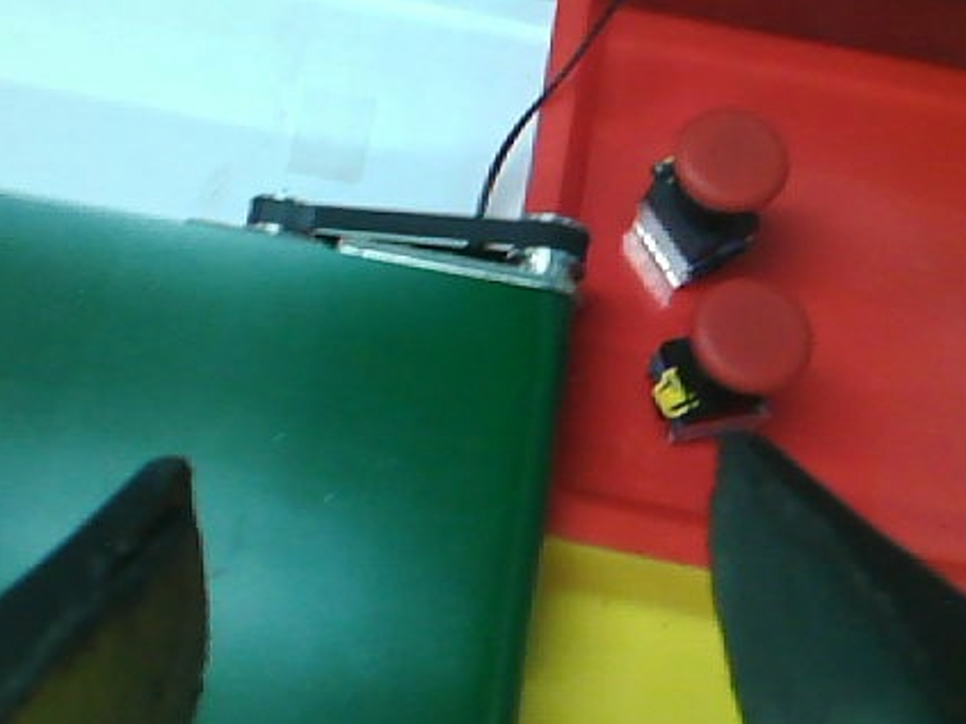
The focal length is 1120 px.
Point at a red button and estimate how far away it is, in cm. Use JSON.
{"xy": [729, 149], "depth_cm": 37.5}
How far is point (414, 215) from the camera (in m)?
0.376
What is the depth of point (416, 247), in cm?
36.8
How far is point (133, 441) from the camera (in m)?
0.334
